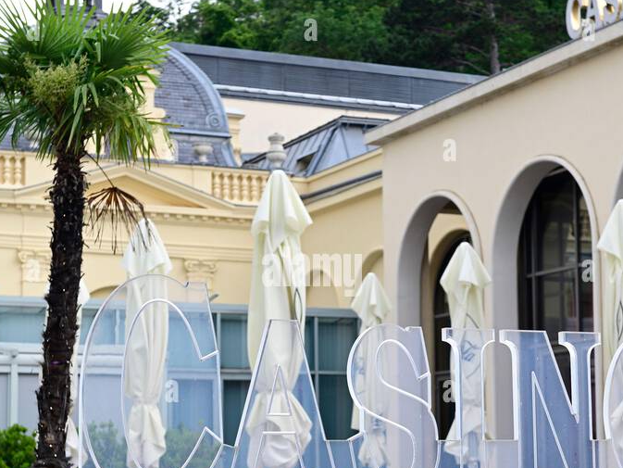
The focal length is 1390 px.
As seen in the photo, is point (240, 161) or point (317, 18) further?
point (317, 18)

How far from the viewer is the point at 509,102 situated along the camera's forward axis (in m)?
22.8

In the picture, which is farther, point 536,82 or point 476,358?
point 536,82

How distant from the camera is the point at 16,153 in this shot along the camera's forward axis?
31.0 metres

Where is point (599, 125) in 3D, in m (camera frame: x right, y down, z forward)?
(4.26, -1.60, 20.71)

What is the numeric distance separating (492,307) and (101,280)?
37.0 ft

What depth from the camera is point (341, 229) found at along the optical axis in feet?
101

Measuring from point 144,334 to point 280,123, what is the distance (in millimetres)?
31890

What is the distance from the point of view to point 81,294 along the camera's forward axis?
59.0ft

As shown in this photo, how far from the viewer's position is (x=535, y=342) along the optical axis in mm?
10742

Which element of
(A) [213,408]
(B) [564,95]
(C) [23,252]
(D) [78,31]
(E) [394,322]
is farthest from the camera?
(C) [23,252]

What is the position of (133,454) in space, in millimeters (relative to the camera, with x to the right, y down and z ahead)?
(-1153, 1427, 8963)

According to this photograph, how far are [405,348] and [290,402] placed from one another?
109 centimetres

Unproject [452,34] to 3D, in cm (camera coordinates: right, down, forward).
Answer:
(503, -710, 5025)

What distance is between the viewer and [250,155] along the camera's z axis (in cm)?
3923

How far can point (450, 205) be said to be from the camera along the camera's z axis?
2565 cm

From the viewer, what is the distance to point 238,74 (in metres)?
42.2

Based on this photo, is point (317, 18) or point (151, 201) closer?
point (151, 201)

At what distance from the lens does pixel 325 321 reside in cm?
2860

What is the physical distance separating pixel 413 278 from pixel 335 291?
5.66 metres

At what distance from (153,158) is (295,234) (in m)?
16.2

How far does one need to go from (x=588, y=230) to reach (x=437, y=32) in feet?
95.1

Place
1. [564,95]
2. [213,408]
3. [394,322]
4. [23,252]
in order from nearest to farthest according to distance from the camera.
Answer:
[213,408] < [564,95] < [394,322] < [23,252]
